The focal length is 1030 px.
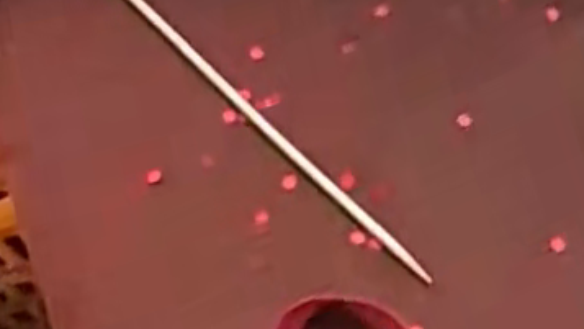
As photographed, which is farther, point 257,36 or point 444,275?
point 257,36

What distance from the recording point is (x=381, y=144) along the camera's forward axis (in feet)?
1.221

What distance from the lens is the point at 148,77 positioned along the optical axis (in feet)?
1.298

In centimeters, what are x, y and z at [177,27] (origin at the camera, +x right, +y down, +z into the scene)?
(-4.5, -5.4, 41.0)

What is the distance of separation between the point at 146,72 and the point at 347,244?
0.347ft

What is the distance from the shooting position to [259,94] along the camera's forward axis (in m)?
0.386

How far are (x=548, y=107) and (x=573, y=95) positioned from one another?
0.010 metres

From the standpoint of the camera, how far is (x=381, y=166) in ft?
1.209

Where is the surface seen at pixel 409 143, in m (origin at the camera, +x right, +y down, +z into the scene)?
(0.043, -0.008, 0.371)

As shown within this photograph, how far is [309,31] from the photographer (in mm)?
397

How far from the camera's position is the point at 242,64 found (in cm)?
39.7

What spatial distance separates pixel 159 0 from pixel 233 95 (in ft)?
0.180

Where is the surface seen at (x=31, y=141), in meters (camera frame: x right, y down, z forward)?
(-0.097, -0.009, 0.393)

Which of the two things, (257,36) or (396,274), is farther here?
(257,36)

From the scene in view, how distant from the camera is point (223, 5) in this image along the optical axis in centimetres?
40.9

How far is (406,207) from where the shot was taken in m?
0.361

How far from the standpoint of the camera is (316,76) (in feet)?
1.275

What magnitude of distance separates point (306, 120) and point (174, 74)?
55 millimetres

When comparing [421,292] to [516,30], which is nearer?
[421,292]

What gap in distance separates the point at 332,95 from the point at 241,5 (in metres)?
0.056

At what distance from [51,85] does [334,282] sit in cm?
13.9
